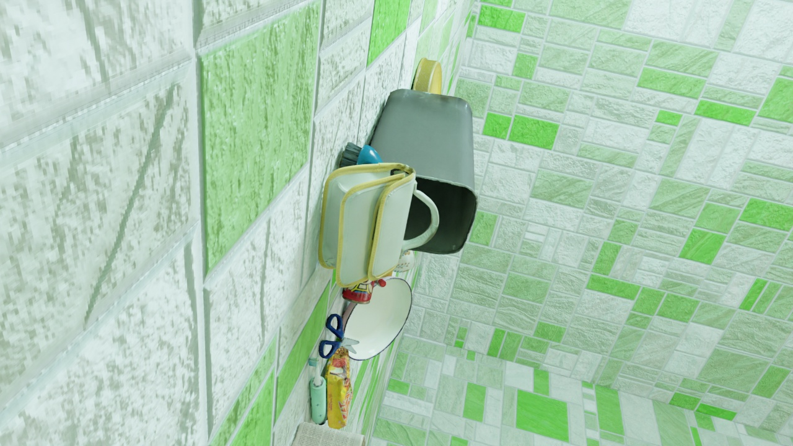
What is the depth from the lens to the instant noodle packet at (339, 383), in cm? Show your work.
Edge pixels: (336, 350), (341, 428)
Real span across the view ≈ 14.7 cm
Span in the image = √((341 - 336)² + (428 - 350)²) = 78 px
Focal length ≈ 570 px
Depth = focal length × real span / span in the image = 570 × 14.7 / 78 = 107.4 cm
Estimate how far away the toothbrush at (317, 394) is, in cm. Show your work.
Edge pixels: (316, 357), (319, 424)
Real span across the view ≈ 11.5 cm
Span in the image = √((319 - 316)² + (424 - 357)²) = 67 px
Depth = focal length × real span / span in the image = 570 × 11.5 / 67 = 97.8 cm
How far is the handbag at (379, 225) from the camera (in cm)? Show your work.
Edge pixels: (378, 162), (378, 279)
Real span across the view ≈ 15.7 cm
Span in the image = 279 - 162 = 117 px
Depth = focal length × real span / span in the image = 570 × 15.7 / 117 = 76.5 cm
